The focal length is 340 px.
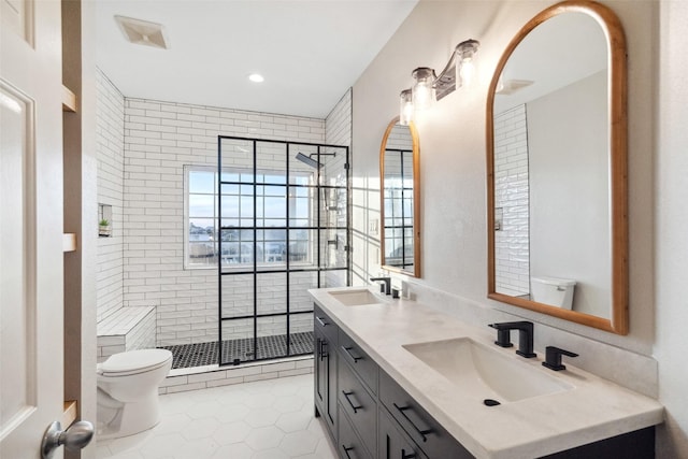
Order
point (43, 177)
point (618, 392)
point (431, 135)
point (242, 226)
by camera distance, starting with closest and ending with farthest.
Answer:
point (43, 177)
point (618, 392)
point (431, 135)
point (242, 226)

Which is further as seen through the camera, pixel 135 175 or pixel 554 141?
pixel 135 175

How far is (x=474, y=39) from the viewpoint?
1.58 metres

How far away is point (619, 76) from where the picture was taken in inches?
38.5

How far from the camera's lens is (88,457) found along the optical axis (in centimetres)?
96

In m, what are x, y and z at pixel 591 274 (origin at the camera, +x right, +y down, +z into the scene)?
(0.79, 0.14, 1.07)

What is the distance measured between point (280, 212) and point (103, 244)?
1642mm

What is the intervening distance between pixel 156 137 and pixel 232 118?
0.84 meters

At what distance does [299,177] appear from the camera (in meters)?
3.31

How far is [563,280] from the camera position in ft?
3.83

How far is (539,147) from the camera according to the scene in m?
1.26

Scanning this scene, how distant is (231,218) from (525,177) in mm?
2530

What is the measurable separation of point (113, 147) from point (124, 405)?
2.38 meters

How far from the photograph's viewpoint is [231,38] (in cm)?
247

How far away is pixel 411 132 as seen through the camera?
7.02 ft

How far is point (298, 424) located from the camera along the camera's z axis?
2.31m

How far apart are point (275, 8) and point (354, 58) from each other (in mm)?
814

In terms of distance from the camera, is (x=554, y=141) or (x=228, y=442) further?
(x=228, y=442)

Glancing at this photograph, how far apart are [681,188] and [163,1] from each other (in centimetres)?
266

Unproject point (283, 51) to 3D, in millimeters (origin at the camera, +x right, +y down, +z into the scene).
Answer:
(-479, -1408, 2650)

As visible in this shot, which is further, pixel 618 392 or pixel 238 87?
pixel 238 87

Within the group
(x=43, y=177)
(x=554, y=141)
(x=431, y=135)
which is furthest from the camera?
(x=431, y=135)

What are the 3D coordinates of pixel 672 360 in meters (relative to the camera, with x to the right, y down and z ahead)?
(0.85, 0.34, 0.87)
